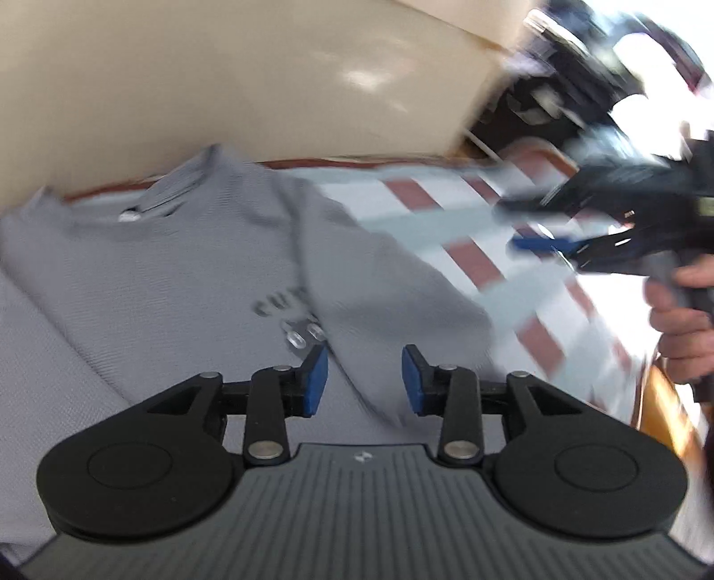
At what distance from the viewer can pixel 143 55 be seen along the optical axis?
174mm

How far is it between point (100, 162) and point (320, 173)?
0.807 feet

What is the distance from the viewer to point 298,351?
0.733ft

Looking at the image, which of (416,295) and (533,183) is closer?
(416,295)

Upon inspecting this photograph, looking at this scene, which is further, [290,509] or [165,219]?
[165,219]

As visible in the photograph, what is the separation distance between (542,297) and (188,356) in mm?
440

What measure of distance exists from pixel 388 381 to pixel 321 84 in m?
0.298

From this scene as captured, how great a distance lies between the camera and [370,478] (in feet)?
0.180

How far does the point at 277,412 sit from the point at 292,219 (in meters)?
0.242

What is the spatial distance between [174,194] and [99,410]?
197 millimetres

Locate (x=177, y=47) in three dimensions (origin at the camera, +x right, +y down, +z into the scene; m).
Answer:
(-0.153, -0.203, 0.187)

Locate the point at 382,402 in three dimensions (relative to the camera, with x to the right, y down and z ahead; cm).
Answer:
(1.4, 7.5, 21.5)

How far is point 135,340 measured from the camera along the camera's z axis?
0.568 feet

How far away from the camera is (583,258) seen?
177 millimetres

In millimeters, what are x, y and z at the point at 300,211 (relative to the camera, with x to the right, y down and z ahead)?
(-59, -76, 303)

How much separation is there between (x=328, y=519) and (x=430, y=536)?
0.017 m

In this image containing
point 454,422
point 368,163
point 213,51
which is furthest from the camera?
point 368,163

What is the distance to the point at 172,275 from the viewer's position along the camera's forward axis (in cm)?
21.6

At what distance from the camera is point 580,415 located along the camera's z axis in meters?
0.066

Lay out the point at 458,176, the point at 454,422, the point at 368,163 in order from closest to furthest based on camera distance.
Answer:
the point at 454,422 → the point at 368,163 → the point at 458,176

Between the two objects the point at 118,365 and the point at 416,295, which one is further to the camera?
the point at 416,295

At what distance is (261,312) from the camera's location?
9.14 inches

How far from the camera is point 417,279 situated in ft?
0.979
